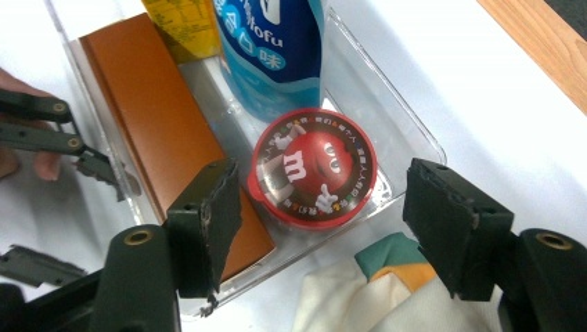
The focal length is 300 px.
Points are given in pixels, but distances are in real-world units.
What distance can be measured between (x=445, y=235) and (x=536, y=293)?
2.4cm

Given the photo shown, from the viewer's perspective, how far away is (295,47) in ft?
0.44

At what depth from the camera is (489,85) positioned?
267mm

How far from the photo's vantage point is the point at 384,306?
0.16 m

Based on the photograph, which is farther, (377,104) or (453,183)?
(377,104)

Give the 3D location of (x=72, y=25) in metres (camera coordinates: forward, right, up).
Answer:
(0.273, -0.201, 0.128)

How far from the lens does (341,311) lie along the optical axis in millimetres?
176

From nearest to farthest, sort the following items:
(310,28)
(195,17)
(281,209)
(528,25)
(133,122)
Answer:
1. (310,28)
2. (281,209)
3. (133,122)
4. (195,17)
5. (528,25)

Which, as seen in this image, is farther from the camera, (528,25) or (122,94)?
(528,25)

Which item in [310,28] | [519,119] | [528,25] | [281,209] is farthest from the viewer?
[528,25]

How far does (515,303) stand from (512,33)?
1.149 ft

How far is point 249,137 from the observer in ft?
0.80

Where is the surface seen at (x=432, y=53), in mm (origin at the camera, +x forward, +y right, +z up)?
(276, 129, 104)

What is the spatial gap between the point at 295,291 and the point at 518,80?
0.873 feet

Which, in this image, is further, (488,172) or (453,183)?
(488,172)

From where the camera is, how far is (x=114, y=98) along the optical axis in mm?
184

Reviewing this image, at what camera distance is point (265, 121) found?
231 mm

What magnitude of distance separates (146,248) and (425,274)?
0.488 ft

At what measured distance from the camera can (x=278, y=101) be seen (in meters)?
0.18

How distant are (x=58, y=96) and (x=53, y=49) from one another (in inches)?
1.95

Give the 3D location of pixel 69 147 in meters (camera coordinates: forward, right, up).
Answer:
(0.175, -0.130, 0.011)

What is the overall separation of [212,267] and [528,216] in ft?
0.83

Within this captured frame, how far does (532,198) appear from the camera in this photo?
234mm
